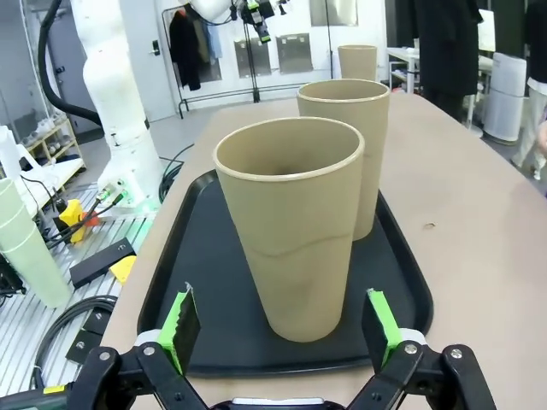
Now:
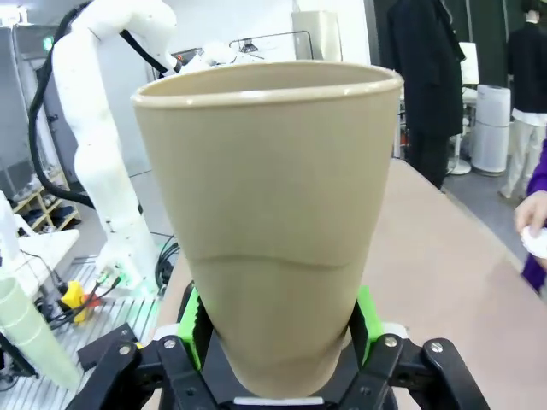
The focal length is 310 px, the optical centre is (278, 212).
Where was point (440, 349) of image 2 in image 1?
on the gripper
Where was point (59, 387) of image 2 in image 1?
[47, 307]
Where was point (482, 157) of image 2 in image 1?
[495, 124]
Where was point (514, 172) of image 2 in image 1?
[527, 141]
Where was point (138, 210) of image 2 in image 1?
[144, 124]
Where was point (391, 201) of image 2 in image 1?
[407, 123]
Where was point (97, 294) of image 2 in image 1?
[97, 210]
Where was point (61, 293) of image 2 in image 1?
[60, 211]
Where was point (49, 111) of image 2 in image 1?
[55, 63]
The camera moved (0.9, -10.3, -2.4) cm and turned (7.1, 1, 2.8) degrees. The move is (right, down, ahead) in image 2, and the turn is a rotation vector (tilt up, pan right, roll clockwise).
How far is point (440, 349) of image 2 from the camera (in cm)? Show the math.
Match in image 1: it moves with the camera, so can't triangulate
Depth by eye ≈ 8.5 cm
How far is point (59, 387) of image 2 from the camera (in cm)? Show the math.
Match in image 1: (47, 307)
Lens distortion: too large to triangulate
Depth by eye ≈ 46.1 cm
